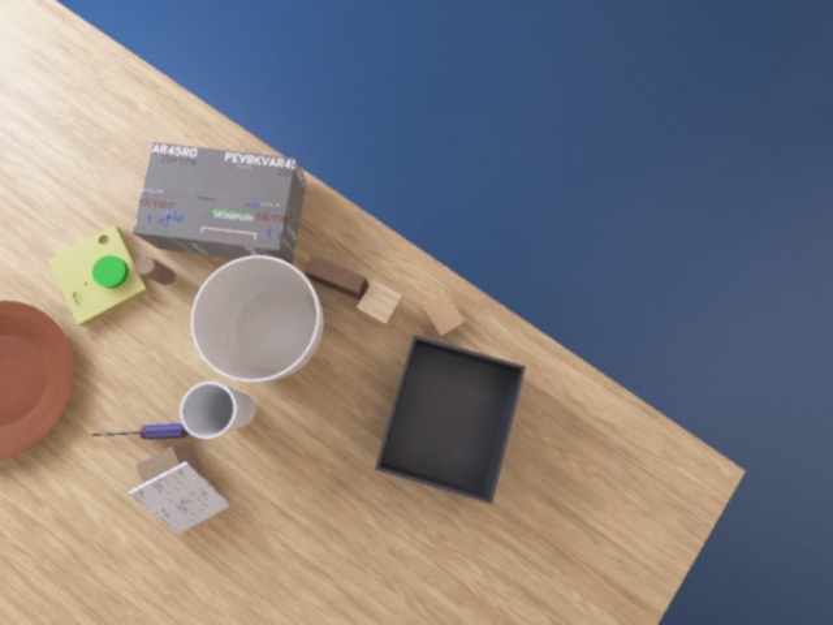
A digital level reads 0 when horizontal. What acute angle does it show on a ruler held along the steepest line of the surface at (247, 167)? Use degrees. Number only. 0
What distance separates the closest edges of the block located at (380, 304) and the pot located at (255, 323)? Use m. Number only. 0.05
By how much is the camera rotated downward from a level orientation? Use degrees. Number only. 80
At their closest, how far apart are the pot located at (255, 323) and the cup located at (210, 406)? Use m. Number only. 0.01
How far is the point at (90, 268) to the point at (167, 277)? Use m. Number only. 0.12
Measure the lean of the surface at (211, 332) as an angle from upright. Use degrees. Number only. 9
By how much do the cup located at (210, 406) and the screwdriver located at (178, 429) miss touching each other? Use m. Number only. 0.05
